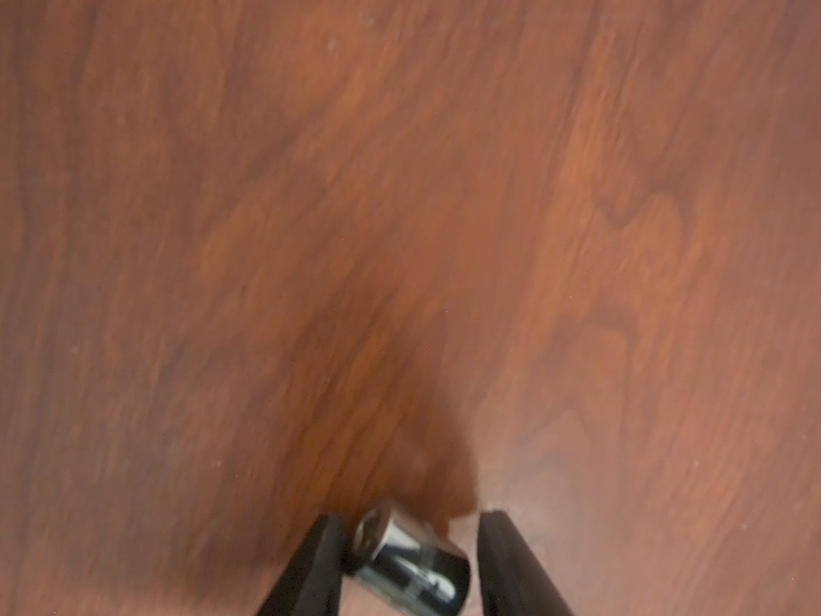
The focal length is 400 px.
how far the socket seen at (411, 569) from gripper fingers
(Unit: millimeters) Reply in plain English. Right now, the socket seen at (411, 569) is 12 mm from the gripper tips.
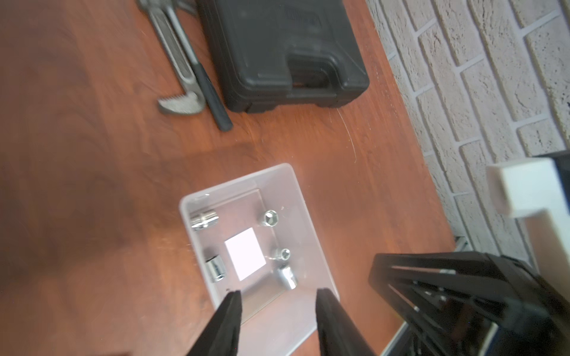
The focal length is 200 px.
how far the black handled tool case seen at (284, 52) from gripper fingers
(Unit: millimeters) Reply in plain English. Right now, the black handled tool case seen at (284, 52) is 250 mm from the gripper tips.
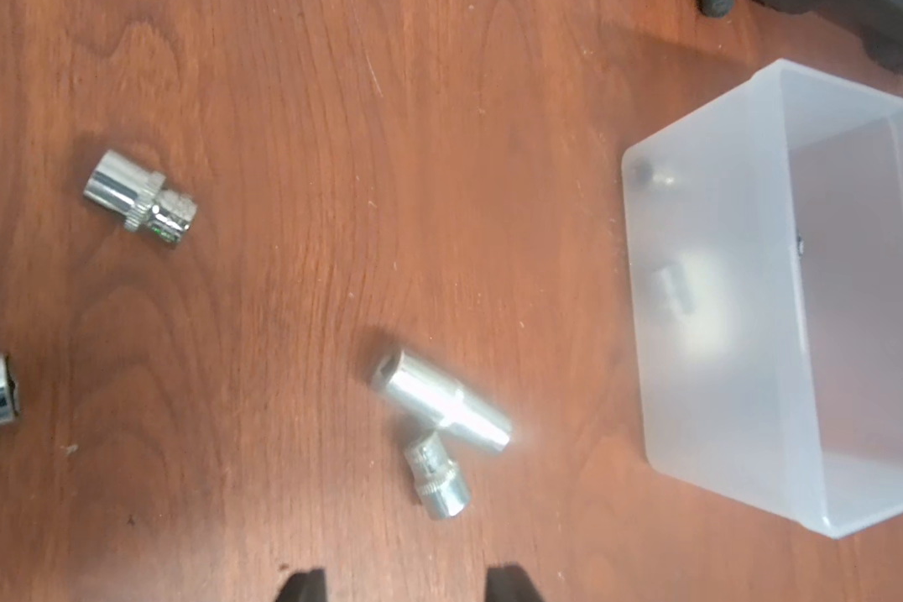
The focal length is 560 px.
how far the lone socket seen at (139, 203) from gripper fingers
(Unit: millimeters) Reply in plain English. Right now, the lone socket seen at (139, 203) is 108 mm from the gripper tips.
